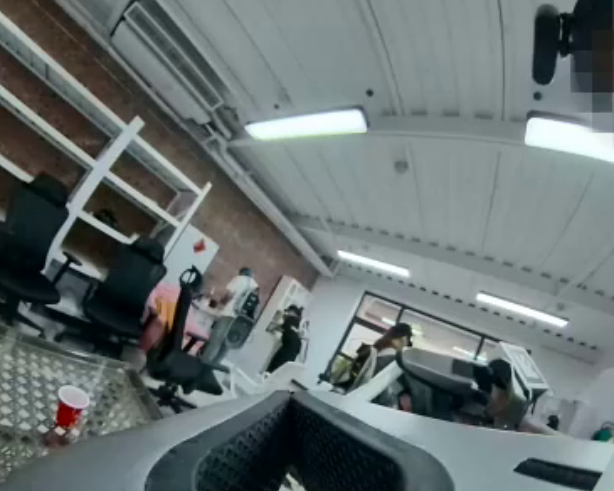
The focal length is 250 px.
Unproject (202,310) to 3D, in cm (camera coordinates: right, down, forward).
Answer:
(-140.0, 86.5, 318.1)

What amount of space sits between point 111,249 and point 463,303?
576.5 centimetres

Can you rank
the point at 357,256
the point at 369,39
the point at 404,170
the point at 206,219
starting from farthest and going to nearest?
the point at 357,256, the point at 206,219, the point at 404,170, the point at 369,39

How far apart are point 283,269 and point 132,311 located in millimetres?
3232

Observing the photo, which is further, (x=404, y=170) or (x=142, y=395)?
(x=404, y=170)

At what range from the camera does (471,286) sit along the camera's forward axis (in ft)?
12.403

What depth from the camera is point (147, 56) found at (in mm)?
1907

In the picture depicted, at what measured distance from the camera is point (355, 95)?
1.942 metres

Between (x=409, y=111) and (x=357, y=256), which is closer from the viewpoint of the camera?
(x=409, y=111)

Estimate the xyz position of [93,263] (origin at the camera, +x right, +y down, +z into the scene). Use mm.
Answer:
(-2358, 156, 2279)

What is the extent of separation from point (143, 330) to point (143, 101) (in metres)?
2.505

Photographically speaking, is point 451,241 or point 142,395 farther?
point 451,241

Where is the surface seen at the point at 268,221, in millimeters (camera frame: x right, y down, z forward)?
(-671, -433, 4424)

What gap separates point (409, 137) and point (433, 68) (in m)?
0.504

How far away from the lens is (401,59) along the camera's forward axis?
1.501 metres

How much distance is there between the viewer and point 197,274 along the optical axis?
5.665 feet

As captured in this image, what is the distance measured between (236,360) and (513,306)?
14.002 feet

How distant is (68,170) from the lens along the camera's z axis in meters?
1.924

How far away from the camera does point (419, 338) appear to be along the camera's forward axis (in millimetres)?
4694

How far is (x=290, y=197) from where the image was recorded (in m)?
4.181

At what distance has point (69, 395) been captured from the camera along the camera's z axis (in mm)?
381

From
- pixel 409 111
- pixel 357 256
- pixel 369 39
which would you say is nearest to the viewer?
pixel 369 39

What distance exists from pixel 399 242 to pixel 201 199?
264.3 centimetres
